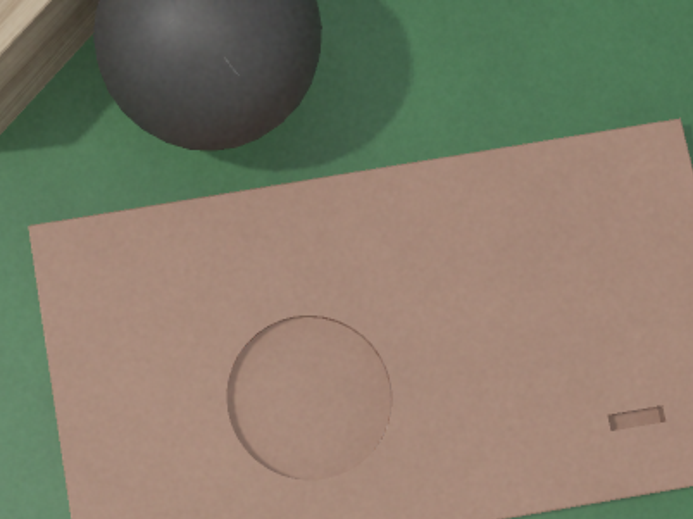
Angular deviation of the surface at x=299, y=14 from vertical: 38°
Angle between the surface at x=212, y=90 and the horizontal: 50°
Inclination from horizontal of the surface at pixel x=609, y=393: 0°
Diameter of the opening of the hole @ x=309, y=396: 5.0 cm
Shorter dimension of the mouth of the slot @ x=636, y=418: 0.5 cm
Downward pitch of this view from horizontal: 76°
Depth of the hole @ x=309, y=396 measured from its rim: 0.4 cm
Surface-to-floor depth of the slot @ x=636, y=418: 0.5 cm
